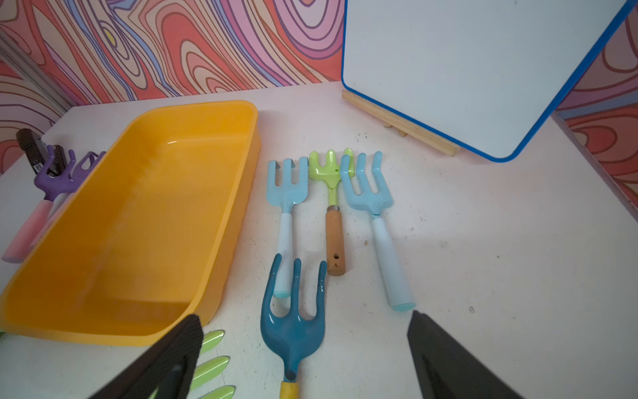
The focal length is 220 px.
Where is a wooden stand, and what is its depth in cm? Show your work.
Location: (406, 128)
Edges: (342, 96), (455, 153)
Span in the image = √((455 − 342)² + (153 − 96)²) = 127 px
Real span ≈ 21.8 cm
Distance = focal length × real span / span in the image = 220 × 21.8 / 127 = 37.8 cm
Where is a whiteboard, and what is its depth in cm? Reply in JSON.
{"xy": [473, 67], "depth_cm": 25.8}
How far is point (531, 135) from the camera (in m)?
0.245
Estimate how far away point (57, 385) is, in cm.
25.6
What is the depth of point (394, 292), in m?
0.244
